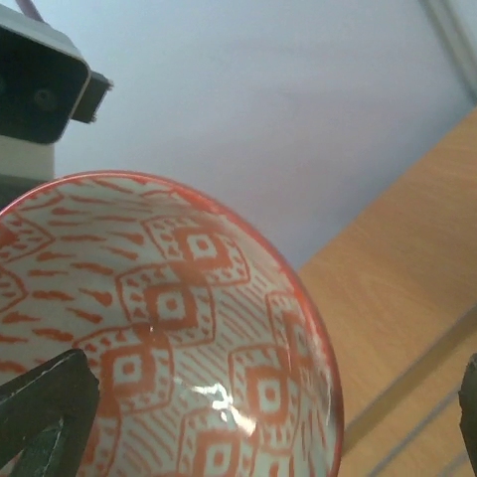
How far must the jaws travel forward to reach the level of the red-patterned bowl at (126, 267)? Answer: 0.038 metres.
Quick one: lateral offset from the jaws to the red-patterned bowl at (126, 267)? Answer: 0.049 metres left.
